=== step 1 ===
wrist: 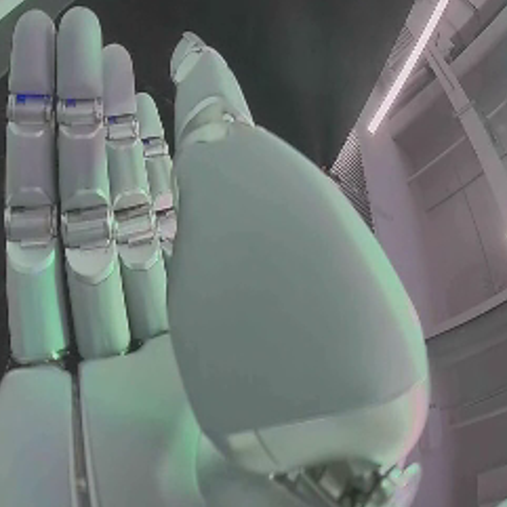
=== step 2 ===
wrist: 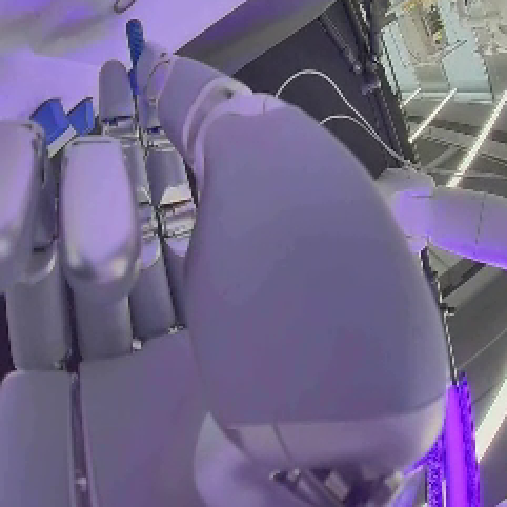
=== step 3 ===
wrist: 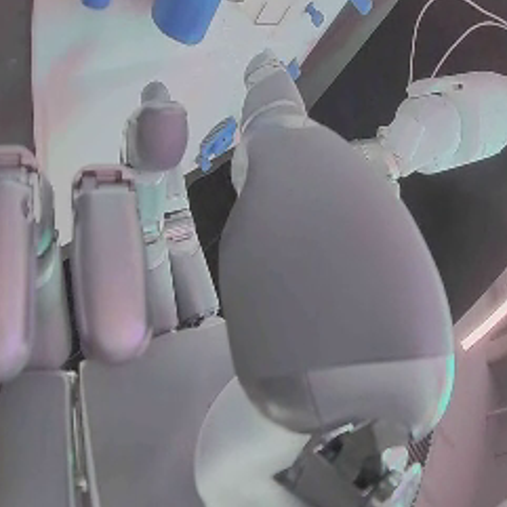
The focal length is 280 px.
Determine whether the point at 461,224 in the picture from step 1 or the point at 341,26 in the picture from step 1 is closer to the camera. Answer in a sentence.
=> Comparing the point at 461,224 in the picture from step 1 with the point at 341,26 in the picture from step 1, the nearer to the camera is the point at 341,26 in the picture from step 1.
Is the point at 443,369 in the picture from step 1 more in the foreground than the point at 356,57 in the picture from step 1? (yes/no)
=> No
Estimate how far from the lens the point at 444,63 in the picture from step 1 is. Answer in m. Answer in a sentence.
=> The z-distance from the camera to the point at 444,63 in the picture from step 1 is 2.02 m.
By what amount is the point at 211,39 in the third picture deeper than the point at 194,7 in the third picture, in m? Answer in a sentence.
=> Depth-wise, the point at 211,39 in the third picture exceeds the point at 194,7 in the third picture by 0.08 m.
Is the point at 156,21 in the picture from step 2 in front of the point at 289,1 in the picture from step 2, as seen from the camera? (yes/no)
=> Yes
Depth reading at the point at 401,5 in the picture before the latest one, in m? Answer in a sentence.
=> The point at 401,5 in the picture before the latest one has a depth from the camera of 2.39 m.
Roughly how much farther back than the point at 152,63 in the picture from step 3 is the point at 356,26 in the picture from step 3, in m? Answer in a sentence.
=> The point at 356,26 in the picture from step 3 sits deeper in the scene than the point at 152,63 in the picture from step 3, by 0.29 m.
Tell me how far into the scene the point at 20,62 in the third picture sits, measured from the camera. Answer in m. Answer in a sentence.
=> The estimated depth of the point at 20,62 in the third picture from the camera is 0.09 m.
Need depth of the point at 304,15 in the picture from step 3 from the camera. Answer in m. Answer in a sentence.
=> Along the camera's viewing axis, the point at 304,15 in the picture from step 3 is 0.25 m out.
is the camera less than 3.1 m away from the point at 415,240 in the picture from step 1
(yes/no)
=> Yes
